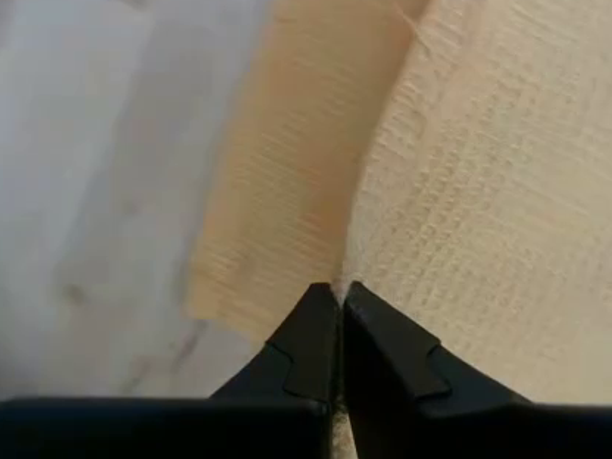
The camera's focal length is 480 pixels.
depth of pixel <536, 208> 16.5 cm
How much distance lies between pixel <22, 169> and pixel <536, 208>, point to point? 18.5 cm
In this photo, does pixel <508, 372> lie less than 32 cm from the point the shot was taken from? Yes
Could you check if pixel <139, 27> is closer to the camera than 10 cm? No
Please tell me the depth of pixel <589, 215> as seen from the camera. 16.5 cm
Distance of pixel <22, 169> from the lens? 17.1 cm
